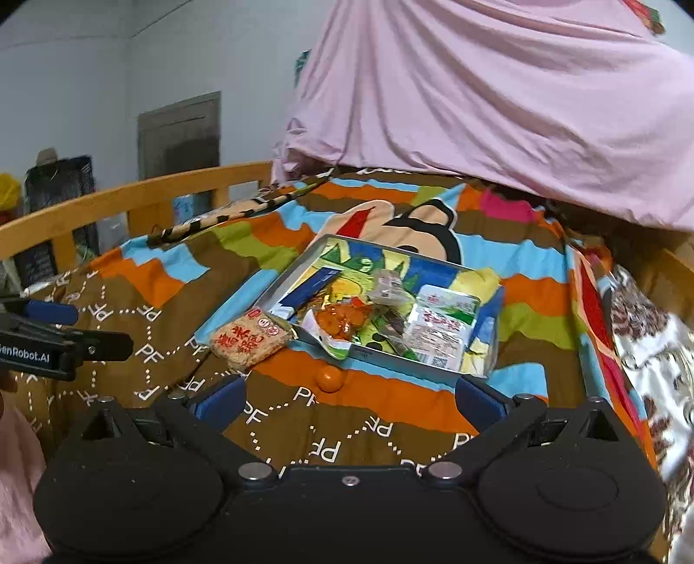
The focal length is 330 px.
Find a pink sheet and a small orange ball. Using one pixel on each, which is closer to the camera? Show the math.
Pink sheet: at (550, 98), depth ~ 54.1 cm
Small orange ball: at (328, 378), depth ~ 37.8 cm
Compare the depths: 37.8 < 54.1
Closer: small orange ball
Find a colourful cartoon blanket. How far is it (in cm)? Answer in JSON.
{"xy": [169, 294], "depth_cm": 43.3}
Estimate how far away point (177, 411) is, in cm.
7.6
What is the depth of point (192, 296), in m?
0.447
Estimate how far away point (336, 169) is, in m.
0.941
